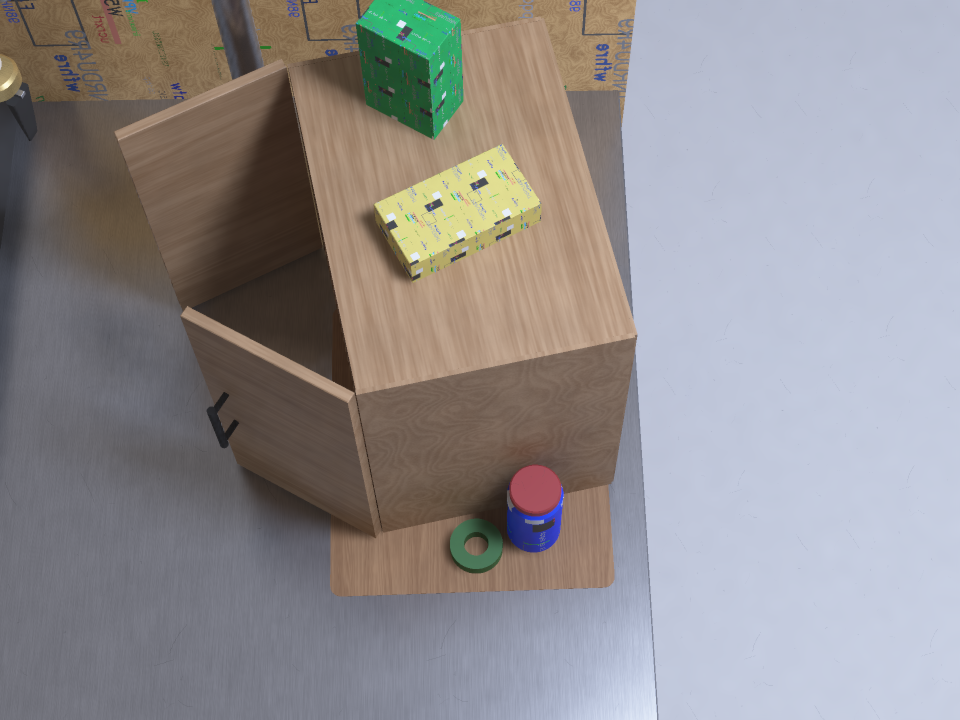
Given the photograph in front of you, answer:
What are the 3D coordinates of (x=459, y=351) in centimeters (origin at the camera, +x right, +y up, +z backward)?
(-2.2, 0.9, -176.9)

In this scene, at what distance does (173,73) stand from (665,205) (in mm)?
1313

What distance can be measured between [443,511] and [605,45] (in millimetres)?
718

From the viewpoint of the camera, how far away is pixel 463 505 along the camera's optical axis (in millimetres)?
2114

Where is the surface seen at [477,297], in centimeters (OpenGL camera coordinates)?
(-0.3, 6.9, -179.7)

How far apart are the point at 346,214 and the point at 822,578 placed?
154.0 cm

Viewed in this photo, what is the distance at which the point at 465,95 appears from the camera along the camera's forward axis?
1.913 meters

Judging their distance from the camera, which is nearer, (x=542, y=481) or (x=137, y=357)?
(x=542, y=481)

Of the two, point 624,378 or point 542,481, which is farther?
point 542,481

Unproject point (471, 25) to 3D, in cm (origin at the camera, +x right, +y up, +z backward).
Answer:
(-1.2, 46.8, -229.1)

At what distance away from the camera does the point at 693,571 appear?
304.9 cm

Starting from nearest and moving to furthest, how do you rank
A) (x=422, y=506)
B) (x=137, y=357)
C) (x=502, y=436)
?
(x=502, y=436), (x=422, y=506), (x=137, y=357)

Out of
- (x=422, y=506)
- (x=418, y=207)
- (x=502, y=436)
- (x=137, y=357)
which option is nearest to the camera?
(x=418, y=207)

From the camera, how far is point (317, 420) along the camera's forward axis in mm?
1848

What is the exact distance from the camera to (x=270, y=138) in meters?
2.039

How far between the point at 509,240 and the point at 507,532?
1.535 ft

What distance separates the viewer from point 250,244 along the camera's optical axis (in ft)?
7.287

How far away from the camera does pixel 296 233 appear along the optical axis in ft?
7.402

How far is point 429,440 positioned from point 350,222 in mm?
270

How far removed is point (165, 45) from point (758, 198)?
149.0 cm

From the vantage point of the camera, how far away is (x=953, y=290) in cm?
329.9

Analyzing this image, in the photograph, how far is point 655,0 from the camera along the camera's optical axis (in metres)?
3.623

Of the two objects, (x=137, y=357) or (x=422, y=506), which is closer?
(x=422, y=506)
